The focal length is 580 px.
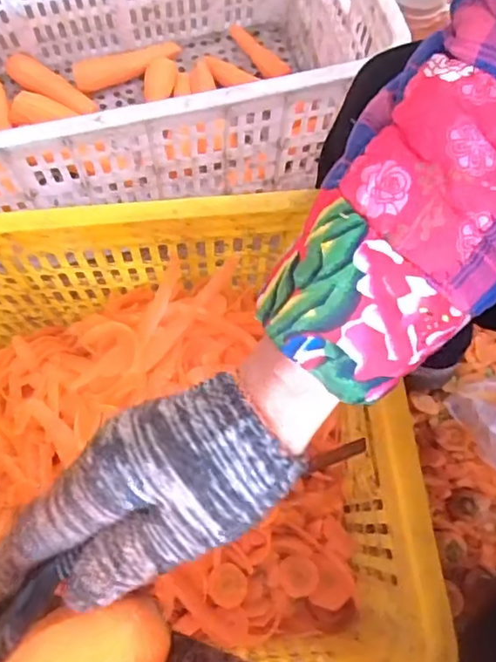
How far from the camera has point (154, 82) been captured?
2.720ft

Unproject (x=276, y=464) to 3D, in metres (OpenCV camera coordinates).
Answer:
(0.011, 0.052, 0.234)

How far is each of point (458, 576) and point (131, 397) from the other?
0.408m

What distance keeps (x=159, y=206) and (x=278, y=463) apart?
0.937 feet

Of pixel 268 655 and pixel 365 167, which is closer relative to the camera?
pixel 365 167

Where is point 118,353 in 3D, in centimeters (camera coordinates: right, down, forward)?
(-12.1, 2.0, 53.8)

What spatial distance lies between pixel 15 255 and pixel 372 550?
0.382 metres

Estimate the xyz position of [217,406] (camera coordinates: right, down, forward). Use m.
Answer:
(-0.013, 0.030, 0.241)

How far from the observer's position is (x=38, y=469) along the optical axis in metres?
0.610

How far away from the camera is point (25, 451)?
2.014 ft

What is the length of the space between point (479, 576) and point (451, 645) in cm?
32.3

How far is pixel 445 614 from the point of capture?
37.7cm

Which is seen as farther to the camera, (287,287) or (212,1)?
(212,1)

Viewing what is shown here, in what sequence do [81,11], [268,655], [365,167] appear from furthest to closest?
[81,11], [268,655], [365,167]

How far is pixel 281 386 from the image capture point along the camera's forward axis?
0.243 meters

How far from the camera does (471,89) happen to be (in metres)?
0.234

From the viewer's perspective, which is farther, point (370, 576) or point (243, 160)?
point (243, 160)

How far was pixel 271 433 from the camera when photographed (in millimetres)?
236

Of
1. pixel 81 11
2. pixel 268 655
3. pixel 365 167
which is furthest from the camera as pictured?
pixel 81 11

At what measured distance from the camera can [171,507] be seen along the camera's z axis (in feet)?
0.742

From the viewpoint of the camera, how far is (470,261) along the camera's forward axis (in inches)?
9.53

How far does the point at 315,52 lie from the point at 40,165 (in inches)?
16.76

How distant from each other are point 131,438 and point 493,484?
0.563 meters
